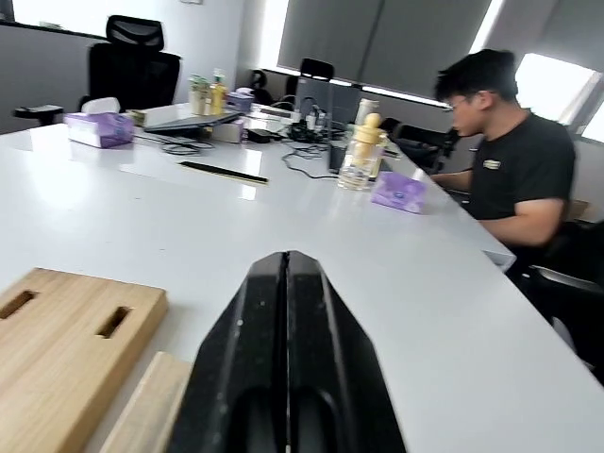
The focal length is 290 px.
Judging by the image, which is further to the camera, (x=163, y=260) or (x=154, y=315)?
(x=163, y=260)

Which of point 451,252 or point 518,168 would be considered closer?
point 451,252

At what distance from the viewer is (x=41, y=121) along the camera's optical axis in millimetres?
1214

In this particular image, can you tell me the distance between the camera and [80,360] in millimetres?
220

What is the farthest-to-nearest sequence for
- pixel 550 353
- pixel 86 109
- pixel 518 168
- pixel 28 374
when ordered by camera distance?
pixel 518 168, pixel 86 109, pixel 550 353, pixel 28 374

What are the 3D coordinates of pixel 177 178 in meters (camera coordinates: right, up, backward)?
(-0.251, 0.137, -0.615)

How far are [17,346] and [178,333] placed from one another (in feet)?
0.391

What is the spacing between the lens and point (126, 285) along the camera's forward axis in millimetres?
292

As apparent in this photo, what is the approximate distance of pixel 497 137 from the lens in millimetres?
916

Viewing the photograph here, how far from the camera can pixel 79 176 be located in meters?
0.534

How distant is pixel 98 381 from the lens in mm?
210

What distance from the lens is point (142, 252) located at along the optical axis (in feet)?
1.244

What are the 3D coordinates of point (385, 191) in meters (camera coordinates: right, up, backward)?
(0.224, 0.128, -0.708)

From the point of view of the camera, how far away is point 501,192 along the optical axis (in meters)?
0.888

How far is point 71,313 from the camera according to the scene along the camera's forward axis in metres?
0.253

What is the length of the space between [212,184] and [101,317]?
416mm

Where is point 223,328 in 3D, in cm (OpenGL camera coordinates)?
(-1.6, -2.0, -6.5)

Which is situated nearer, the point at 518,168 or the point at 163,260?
the point at 163,260

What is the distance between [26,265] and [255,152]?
2.243 feet

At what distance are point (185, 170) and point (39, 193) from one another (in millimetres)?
278

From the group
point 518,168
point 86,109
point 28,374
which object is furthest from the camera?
point 518,168

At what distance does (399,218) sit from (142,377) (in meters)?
0.585

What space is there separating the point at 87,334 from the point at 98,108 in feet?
2.212
